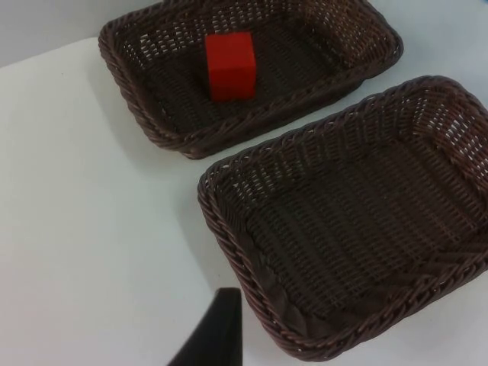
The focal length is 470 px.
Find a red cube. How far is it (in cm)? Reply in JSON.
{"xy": [230, 64], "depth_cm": 48.3}
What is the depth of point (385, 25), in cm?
51.7
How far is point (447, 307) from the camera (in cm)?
42.9
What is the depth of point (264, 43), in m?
0.573
